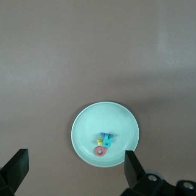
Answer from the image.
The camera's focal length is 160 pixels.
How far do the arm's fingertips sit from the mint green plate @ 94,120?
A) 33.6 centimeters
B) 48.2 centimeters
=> A
